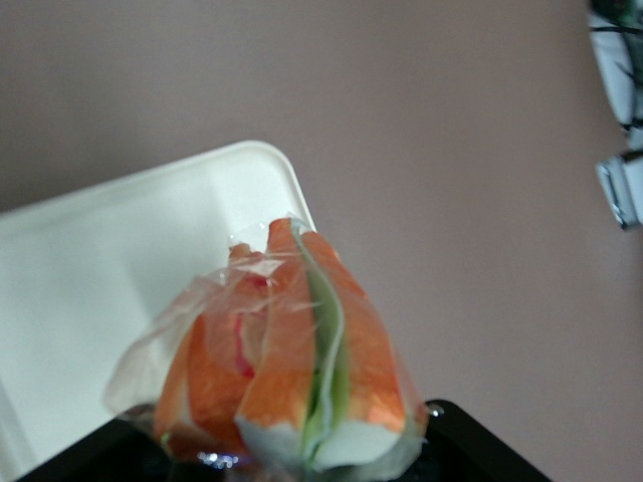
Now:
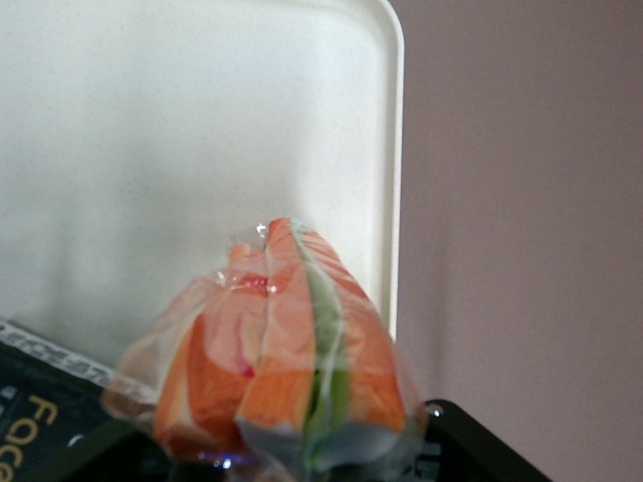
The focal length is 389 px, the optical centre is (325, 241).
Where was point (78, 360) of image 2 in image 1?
hidden
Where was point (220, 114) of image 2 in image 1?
[209, 250]
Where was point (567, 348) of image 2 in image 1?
[443, 284]
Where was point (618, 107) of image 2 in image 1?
[421, 139]
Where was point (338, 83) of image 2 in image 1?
[263, 202]
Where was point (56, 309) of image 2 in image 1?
hidden
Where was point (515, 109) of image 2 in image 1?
[365, 168]
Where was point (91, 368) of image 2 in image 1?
hidden
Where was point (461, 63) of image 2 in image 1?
[324, 157]
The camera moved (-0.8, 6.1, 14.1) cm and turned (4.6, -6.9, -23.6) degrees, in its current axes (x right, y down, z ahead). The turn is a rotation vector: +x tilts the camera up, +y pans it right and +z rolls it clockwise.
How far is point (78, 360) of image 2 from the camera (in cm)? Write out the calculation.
Same point in image 1: hidden, so can't triangulate
Depth ≈ 15.4 cm
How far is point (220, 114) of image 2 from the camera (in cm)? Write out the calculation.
Same point in image 1: (209, 250)
Lens distortion: small
Without the rotation = (209, 250) rotated by (-4.6, 6.9, 23.6) degrees = (257, 243)
Parallax in y = 243 - 114 = 129 px
Pixels from centre = 243 - 241 = 2 px
Depth = (focal length · move down - pixels from centre · move ahead) / parallax = (389 · 6.1 - 2 · 14.1) / 129 = (2372.9 - 28.2) / 129 = 2344.7 / 129 = 18.2 cm
